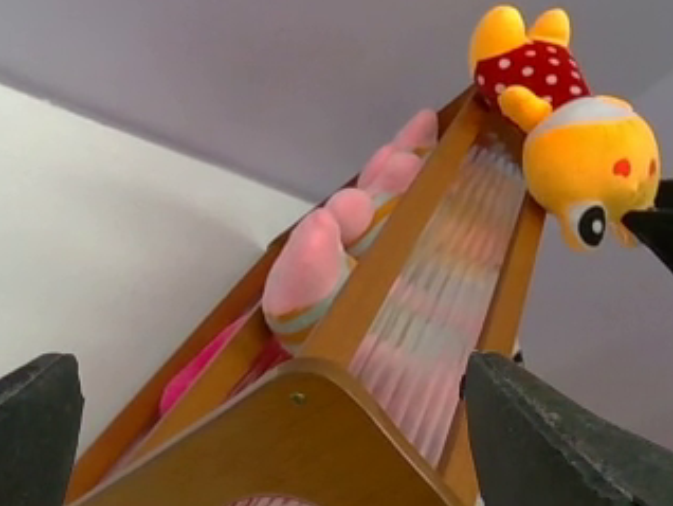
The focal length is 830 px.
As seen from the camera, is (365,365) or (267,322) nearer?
(365,365)

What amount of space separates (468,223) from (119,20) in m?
0.36

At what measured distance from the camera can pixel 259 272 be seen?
80.1cm

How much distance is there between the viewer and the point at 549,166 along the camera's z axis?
631 mm

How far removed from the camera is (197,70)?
778 mm

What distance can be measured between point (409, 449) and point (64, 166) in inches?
19.58

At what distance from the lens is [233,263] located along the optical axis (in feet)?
2.69

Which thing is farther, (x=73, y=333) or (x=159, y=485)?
(x=73, y=333)

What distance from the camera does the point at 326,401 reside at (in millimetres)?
316

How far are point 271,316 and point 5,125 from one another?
1.073 ft

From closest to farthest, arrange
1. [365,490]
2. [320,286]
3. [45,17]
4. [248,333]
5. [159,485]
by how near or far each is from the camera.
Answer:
[365,490], [159,485], [320,286], [248,333], [45,17]

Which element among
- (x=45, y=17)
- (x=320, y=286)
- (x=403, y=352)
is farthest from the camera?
(x=45, y=17)

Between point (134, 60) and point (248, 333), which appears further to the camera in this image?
point (134, 60)

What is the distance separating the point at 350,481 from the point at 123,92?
54.4 centimetres

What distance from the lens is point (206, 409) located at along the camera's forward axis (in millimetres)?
470

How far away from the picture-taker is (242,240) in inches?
33.44

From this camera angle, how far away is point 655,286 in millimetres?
925

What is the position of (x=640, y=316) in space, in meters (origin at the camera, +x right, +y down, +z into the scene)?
(0.337, 0.071, 0.929)

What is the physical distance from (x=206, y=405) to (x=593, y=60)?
2.135 ft

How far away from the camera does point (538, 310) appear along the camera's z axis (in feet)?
3.32

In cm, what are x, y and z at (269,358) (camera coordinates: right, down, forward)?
(-4.4, 7.0, 54.6)

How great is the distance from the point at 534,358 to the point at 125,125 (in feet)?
1.79

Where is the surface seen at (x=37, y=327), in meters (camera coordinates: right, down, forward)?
(-0.222, 0.055, 0.603)
